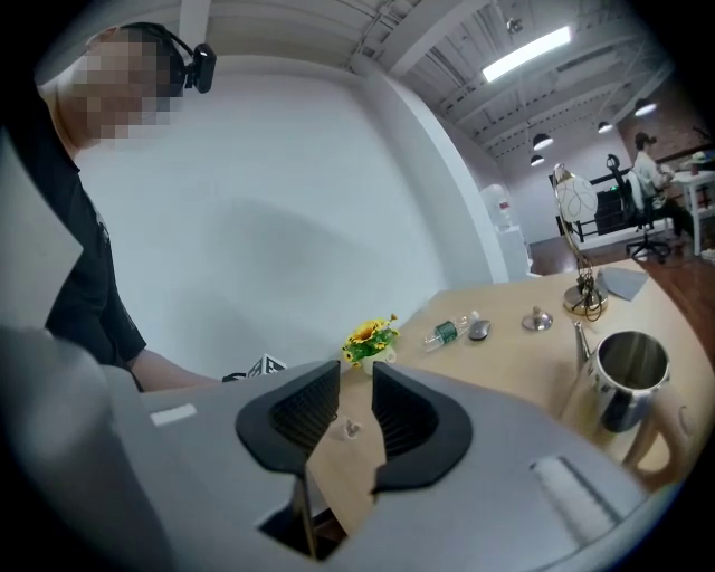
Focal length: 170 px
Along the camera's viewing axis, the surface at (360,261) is 753 mm out.
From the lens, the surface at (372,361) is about 509 mm away.
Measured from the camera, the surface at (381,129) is 1019 mm away.
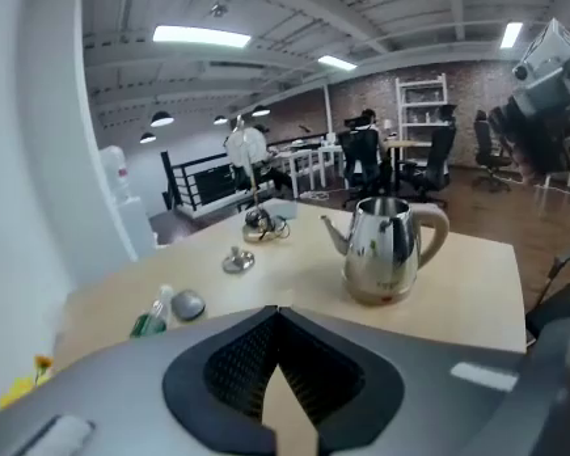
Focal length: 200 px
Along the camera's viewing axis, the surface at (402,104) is 3720 mm out.
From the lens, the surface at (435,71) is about 2986 mm away.
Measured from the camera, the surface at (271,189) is 3928 mm away.
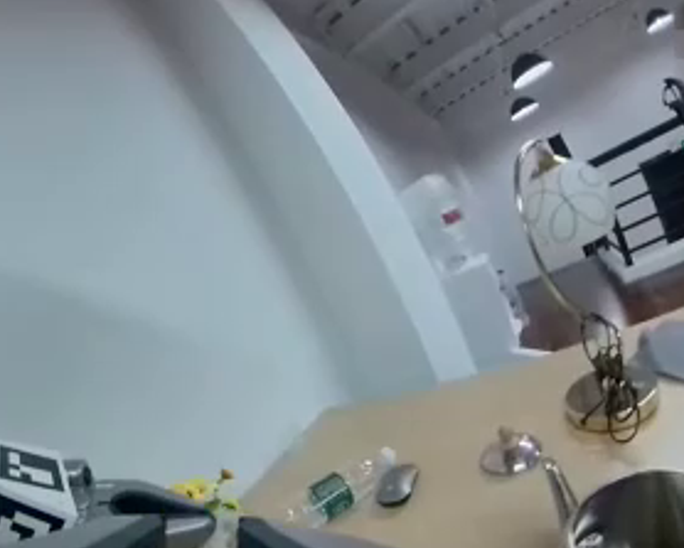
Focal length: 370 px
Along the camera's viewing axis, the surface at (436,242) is 1909 mm out.
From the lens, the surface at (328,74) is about 2911 mm away.
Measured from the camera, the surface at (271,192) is 1315 mm away.
